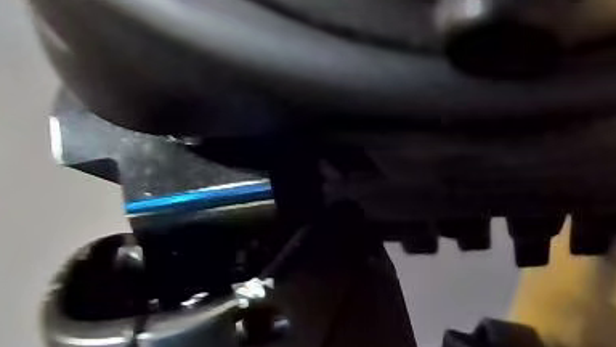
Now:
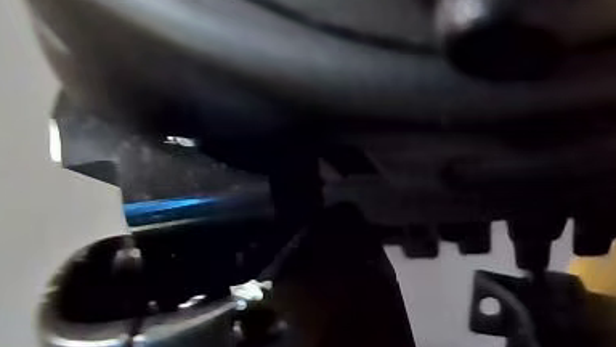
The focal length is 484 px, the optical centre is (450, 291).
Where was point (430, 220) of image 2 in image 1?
on the gripper
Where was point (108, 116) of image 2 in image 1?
on the gripper
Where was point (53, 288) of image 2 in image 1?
on the gripper
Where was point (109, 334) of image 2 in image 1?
on the gripper
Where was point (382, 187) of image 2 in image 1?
on the gripper
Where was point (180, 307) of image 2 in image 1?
on the gripper
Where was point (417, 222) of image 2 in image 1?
on the gripper
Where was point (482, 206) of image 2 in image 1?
on the gripper
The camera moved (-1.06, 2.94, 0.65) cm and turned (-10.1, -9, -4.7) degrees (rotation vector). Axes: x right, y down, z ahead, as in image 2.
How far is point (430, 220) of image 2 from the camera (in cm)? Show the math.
In image 1: it moves with the camera, so can't triangulate
Depth ≈ 7.9 cm
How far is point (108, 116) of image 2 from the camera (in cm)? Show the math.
In image 1: it moves with the camera, so can't triangulate
Depth ≈ 6.1 cm
